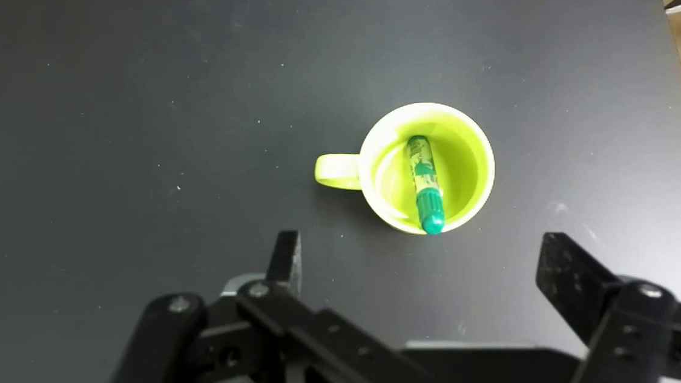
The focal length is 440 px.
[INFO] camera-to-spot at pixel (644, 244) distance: 356 mm
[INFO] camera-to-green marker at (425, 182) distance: 301 mm
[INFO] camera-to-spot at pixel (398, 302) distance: 376 mm
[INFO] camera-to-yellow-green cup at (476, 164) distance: 301 mm
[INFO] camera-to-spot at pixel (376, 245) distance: 383 mm
